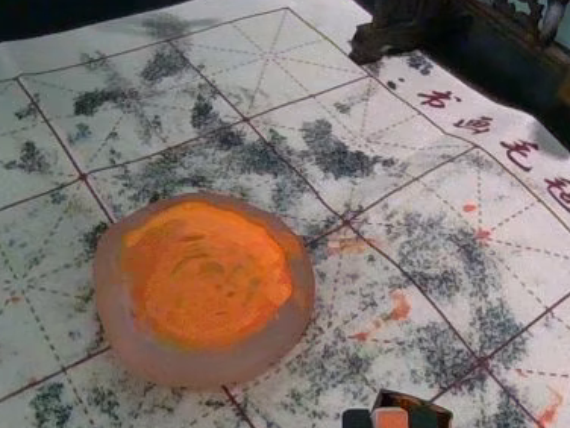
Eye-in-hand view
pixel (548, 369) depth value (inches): 10.0
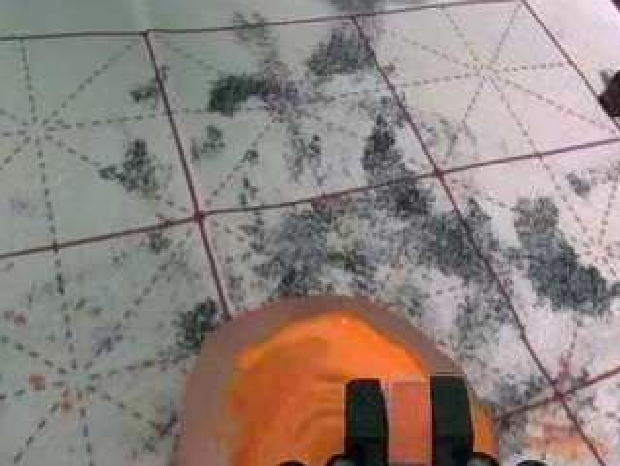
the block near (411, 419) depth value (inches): 6.0
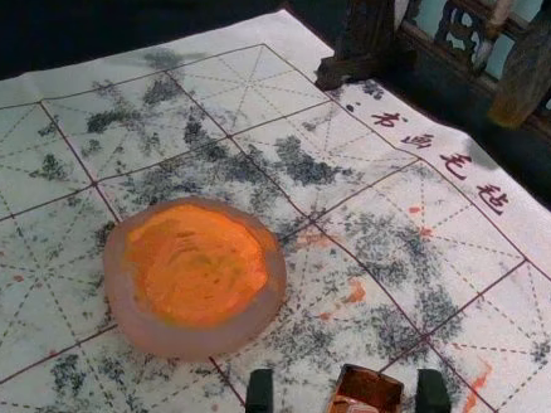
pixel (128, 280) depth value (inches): 10.2
